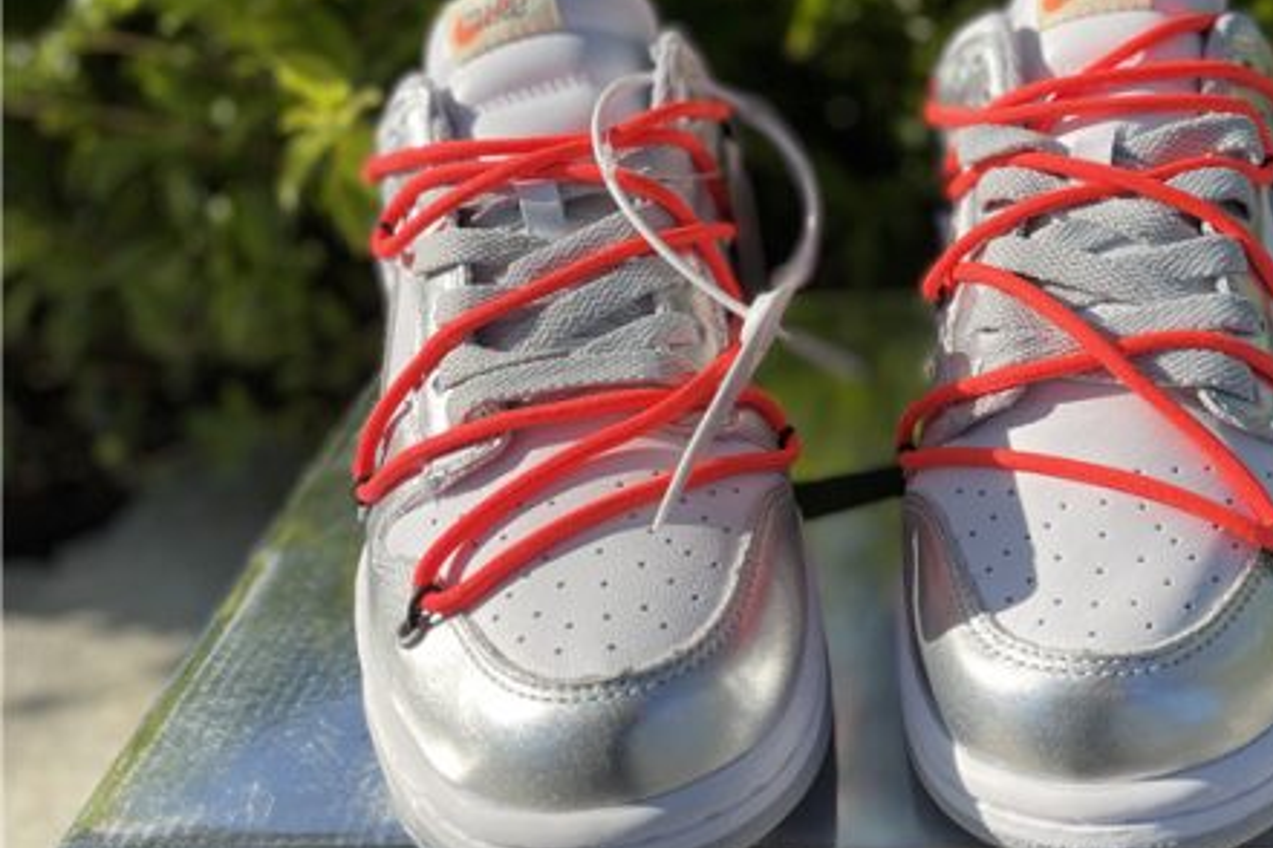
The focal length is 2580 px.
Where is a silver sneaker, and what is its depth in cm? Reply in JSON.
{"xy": [581, 460], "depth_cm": 61.7}
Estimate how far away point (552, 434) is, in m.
0.628
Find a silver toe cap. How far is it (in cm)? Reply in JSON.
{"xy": [598, 713], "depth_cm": 57.4}
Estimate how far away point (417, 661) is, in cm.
60.2
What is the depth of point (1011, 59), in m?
0.704
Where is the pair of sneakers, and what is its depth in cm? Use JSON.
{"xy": [1023, 451], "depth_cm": 62.7}
